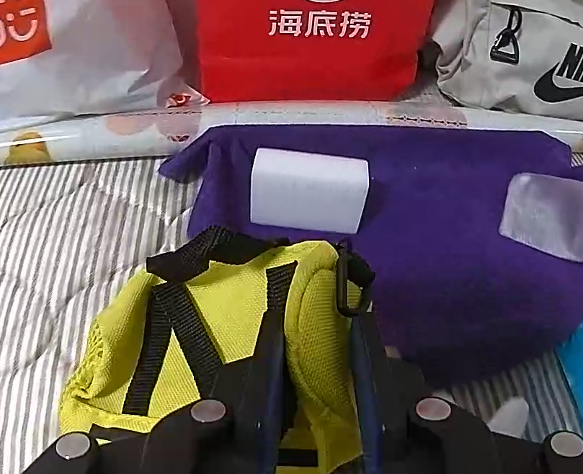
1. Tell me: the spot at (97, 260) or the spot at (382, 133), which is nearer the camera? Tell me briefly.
The spot at (97, 260).
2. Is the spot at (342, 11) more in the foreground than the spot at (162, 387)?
nope
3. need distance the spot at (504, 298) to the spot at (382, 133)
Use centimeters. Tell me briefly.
17.3 cm
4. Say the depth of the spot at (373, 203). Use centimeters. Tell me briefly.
Close to 35.4 cm.
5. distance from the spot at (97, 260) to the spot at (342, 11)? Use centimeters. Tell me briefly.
Straight line: 30.0 cm.
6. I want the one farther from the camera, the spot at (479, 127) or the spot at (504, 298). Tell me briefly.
The spot at (479, 127), I'd say.
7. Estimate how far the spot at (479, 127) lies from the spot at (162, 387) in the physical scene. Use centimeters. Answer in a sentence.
It's about 38.0 cm.
